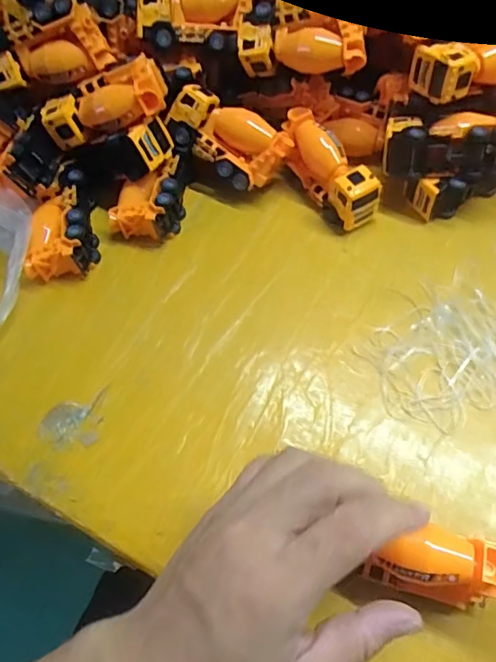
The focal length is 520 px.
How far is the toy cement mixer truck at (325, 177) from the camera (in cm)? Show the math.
Edge pixels: (282, 124), (374, 216)
Real size ≈ 11.0 cm
Size in the image = √((374 - 282)² + (216 - 124)²) = 130 px
Distance = focal length × real size / size in the image = 520 × 11.0 / 130 = 44.0 cm
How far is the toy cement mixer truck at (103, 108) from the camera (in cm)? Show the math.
Edge pixels: (46, 131), (164, 78)
Real size ≈ 10.5 cm
Size in the image = √((164 - 46)² + (131 - 78)²) = 129 px
Distance = focal length × real size / size in the image = 520 × 10.5 / 129 = 42.3 cm
